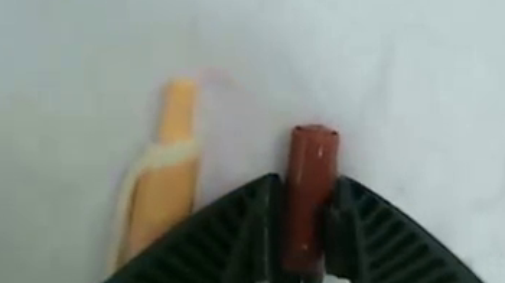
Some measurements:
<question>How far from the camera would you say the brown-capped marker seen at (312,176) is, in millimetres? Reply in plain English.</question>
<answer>The camera sees the brown-capped marker seen at (312,176) at a depth of 131 millimetres.</answer>
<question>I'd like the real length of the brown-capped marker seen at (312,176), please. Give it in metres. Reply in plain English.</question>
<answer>From one end to the other, the brown-capped marker seen at (312,176) is roughly 0.031 metres.</answer>
